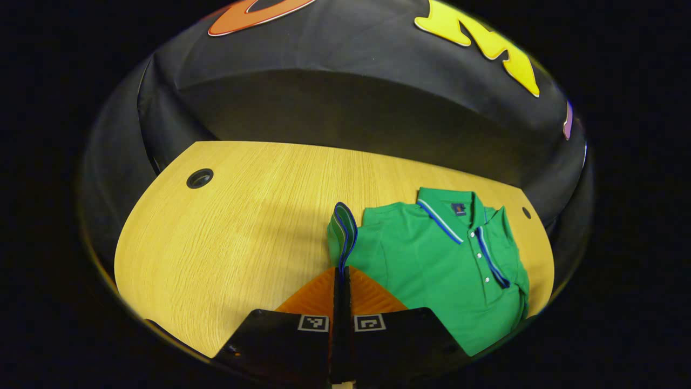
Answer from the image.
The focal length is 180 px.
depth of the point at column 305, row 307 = 8 cm.
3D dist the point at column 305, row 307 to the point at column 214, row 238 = 17 cm.
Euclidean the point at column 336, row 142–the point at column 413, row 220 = 22 cm.
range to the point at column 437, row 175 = 34 cm.
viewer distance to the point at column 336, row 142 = 32 cm.
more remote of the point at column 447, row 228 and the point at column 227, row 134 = The point at column 227, row 134.
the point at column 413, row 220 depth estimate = 24 cm.
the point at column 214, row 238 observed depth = 17 cm.
